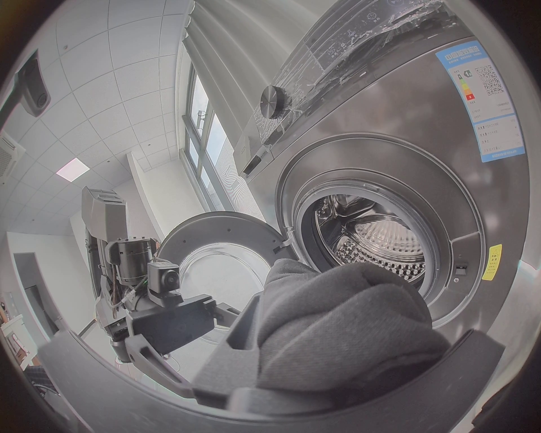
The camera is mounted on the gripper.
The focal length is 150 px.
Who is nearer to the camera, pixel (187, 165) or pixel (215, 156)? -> pixel (215, 156)
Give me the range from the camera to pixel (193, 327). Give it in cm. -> 13 cm
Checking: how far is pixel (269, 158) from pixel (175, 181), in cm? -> 389 cm
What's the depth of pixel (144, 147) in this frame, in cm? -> 228 cm
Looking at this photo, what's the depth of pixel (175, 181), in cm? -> 327 cm
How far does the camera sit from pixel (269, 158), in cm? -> 31 cm
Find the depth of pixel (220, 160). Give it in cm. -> 229 cm
